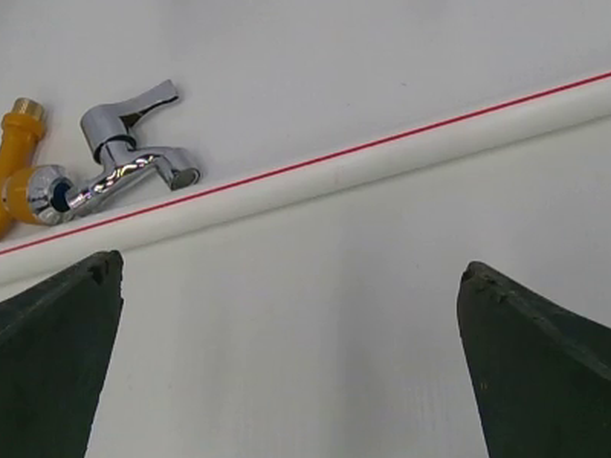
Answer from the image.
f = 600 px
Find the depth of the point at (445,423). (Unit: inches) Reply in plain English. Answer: From the lens, the point at (445,423) is about 10.8 in away.
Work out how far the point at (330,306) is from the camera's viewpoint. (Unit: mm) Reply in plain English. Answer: The camera sees the point at (330,306) at a depth of 309 mm.
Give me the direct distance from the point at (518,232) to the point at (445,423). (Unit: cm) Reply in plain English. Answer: Measured in 3D, the distance from the point at (518,232) to the point at (445,423) is 9.6 cm.
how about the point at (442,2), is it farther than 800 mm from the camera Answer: no
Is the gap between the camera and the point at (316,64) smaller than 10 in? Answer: no
